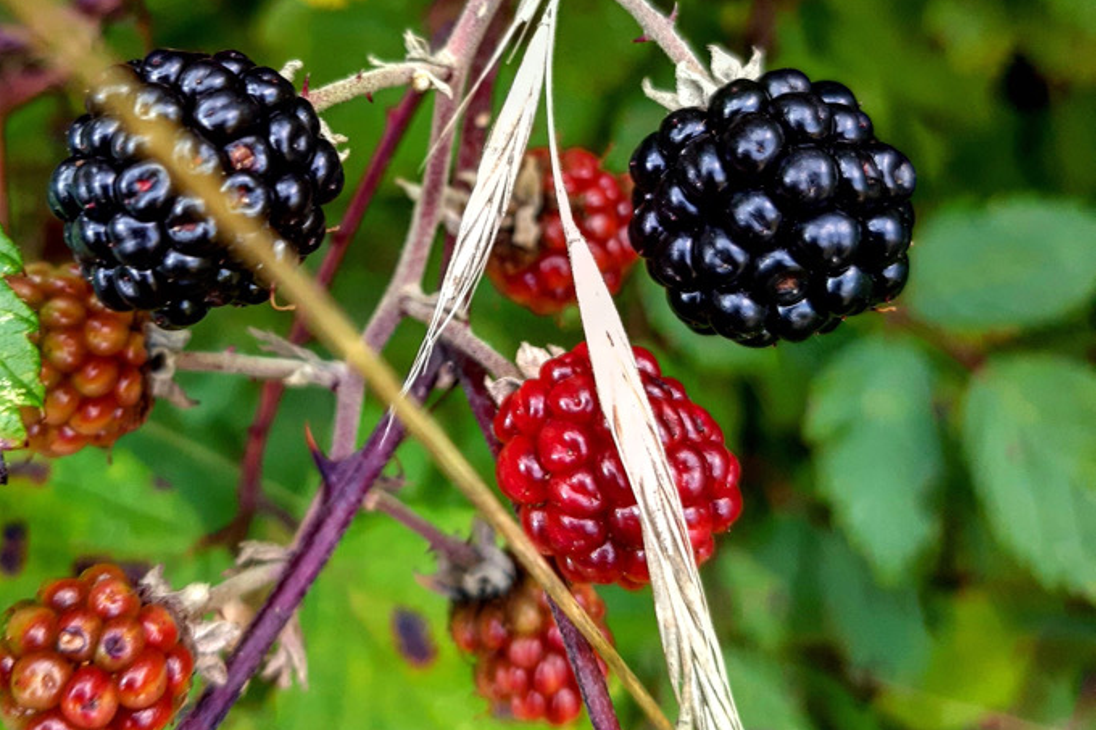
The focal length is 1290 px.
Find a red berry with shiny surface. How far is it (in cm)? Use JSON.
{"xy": [592, 469], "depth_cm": 8.8}
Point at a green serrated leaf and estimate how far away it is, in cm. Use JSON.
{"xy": [879, 448], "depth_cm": 15.8}
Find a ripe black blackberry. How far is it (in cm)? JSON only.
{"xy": [178, 224], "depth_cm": 8.8}
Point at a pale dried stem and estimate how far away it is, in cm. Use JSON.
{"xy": [261, 368], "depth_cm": 10.5}
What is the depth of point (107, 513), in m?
0.147
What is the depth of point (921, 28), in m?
0.183
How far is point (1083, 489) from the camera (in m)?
0.155
